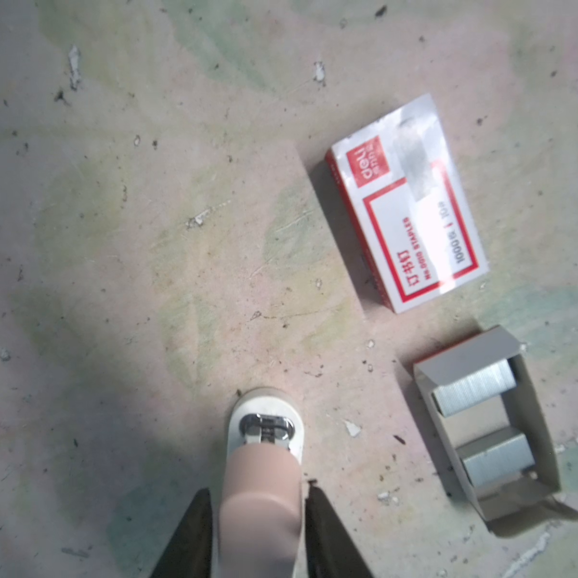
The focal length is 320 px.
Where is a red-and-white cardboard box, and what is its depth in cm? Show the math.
Position in the image: (392, 167)
Edges: (376, 121), (444, 292)
Span in pixels = √((444 - 376)² + (292 - 121)²) = 184 px
Real span ≈ 5.1 cm
Depth = focal length × real span / span in pixels = 320 × 5.1 / 184 = 8.9 cm
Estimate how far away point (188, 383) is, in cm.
12.4
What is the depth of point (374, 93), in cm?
10.1
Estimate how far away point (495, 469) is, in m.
0.117
